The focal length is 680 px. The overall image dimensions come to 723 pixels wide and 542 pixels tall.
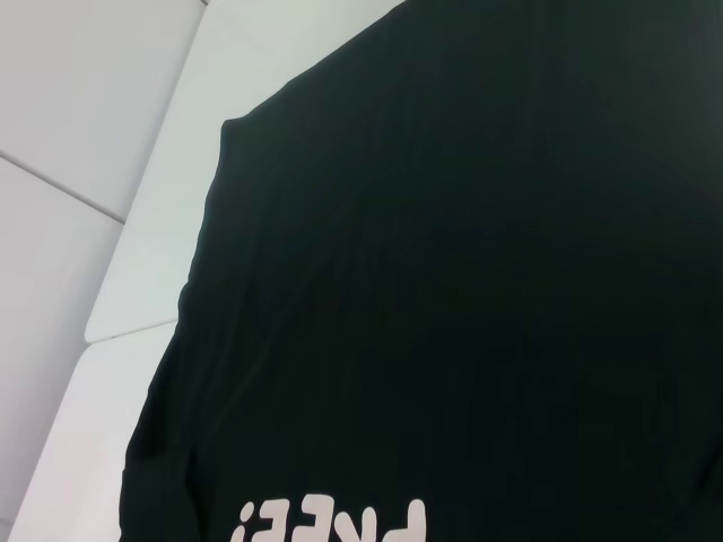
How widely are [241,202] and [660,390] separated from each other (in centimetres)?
47.4

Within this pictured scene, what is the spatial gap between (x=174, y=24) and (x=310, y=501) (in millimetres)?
803

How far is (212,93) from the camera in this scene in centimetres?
88.0

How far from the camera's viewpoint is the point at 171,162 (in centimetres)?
87.8

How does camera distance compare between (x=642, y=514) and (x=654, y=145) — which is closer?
(x=642, y=514)

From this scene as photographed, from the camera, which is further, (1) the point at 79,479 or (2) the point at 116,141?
(2) the point at 116,141

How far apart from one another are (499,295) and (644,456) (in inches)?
5.01

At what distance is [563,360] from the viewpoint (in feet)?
1.163

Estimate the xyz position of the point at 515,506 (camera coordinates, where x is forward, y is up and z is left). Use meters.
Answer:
(0.337, -0.114, -0.072)

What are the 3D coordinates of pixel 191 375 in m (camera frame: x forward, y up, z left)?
(0.604, -0.090, 0.155)

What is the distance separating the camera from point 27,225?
81.9cm

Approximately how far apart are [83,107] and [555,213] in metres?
0.703

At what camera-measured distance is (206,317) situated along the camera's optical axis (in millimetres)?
632

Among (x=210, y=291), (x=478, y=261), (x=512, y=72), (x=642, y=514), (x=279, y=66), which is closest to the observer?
(x=642, y=514)

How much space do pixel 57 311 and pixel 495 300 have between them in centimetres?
61.8

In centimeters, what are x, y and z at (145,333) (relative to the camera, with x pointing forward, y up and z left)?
(71.4, -6.3, 23.1)

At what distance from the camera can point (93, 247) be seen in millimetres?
871

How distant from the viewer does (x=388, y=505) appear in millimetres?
392

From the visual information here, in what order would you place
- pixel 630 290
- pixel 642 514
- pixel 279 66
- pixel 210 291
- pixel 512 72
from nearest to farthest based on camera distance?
pixel 642 514 < pixel 630 290 < pixel 512 72 < pixel 210 291 < pixel 279 66

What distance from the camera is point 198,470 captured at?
533 mm

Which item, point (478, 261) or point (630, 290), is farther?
point (478, 261)

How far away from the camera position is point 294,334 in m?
0.525

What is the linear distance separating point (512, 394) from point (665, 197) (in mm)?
130
